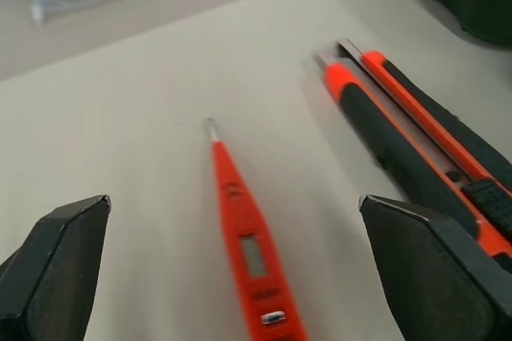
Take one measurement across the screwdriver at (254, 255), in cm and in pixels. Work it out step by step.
True size ≈ 1.6 cm
Edges: (232, 263), (274, 249)
Size in pixels = √((274 - 232)² + (263 - 249)²) = 44 px
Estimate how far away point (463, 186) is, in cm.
14.2
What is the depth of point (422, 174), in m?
0.15
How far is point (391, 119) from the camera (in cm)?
16.3
